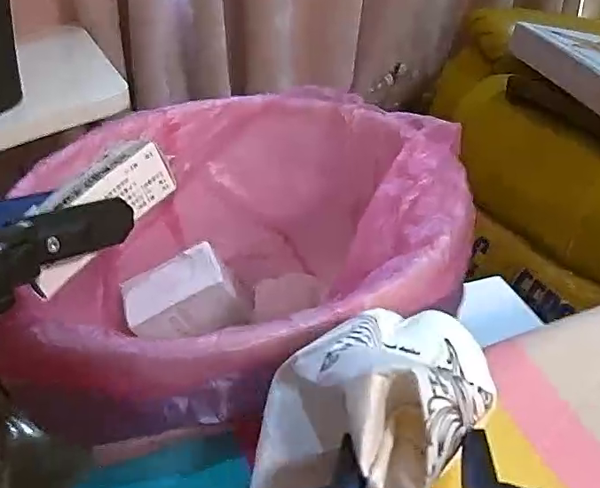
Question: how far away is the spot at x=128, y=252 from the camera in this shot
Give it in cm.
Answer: 35.1

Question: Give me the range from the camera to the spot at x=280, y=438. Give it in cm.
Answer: 12.6

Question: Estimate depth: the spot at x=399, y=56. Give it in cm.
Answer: 128.3

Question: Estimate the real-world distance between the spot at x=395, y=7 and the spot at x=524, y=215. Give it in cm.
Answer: 59.8

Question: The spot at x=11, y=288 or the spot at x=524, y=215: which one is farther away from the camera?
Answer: spot at x=524, y=215

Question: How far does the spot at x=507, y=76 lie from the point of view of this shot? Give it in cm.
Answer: 103.6

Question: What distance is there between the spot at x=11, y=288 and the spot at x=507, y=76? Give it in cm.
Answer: 108.2

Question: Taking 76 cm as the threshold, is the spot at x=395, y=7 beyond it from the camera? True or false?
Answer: True

